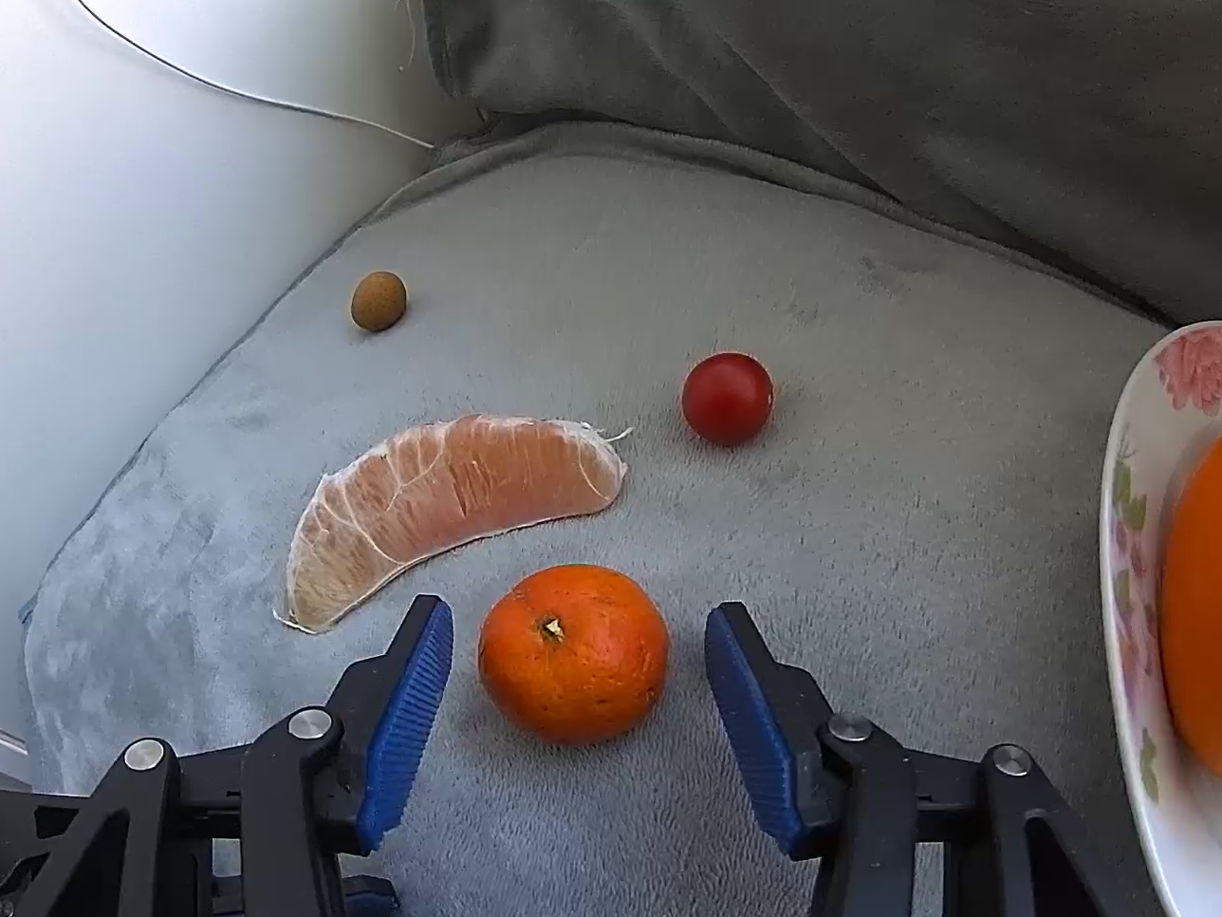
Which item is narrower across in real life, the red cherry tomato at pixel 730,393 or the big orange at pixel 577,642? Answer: The red cherry tomato.
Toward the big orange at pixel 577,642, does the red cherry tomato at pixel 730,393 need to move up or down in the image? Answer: Down.
